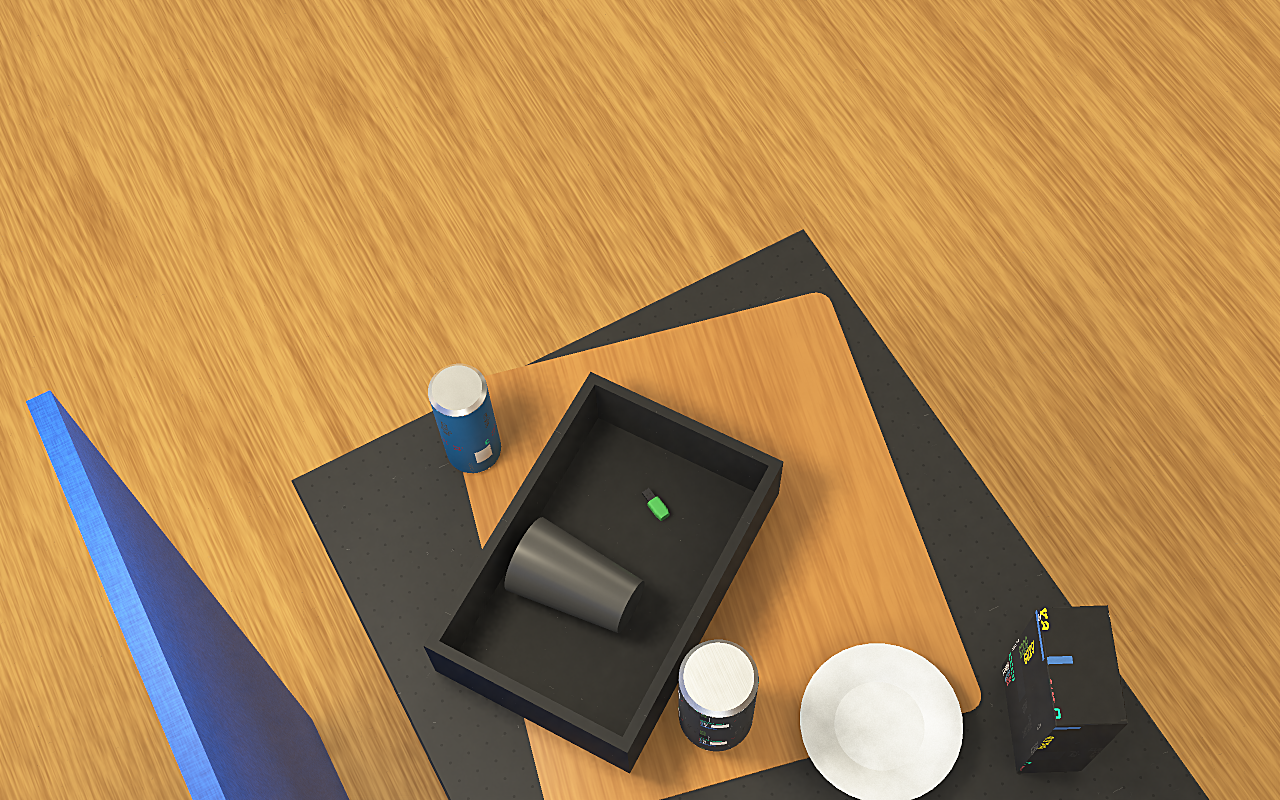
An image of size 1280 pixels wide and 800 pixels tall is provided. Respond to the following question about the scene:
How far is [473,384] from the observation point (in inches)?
55.23

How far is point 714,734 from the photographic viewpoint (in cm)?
133.0

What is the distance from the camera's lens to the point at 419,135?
252.3 cm

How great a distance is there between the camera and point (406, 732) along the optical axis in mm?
2092

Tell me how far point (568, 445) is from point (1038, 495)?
38.72 inches

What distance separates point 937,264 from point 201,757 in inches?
61.91

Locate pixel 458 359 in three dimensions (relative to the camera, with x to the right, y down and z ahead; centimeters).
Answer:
(-27.0, -6.0, 234.0)

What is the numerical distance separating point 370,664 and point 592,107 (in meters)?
0.969

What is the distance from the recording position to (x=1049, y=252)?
2400 millimetres

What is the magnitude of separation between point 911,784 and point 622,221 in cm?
127.1

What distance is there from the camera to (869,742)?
138.3cm

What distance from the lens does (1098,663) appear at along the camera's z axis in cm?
125.2

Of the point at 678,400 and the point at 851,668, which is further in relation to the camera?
the point at 678,400

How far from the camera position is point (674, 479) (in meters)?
1.500

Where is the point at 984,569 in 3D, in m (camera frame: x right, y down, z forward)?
(0.320, 0.157, 1.459)

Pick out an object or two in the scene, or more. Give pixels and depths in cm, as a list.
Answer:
- plate [881,723]: 139.0 cm
- cup [572,577]: 138.8 cm

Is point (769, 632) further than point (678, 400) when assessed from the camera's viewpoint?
No

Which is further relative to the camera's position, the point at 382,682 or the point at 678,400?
the point at 382,682
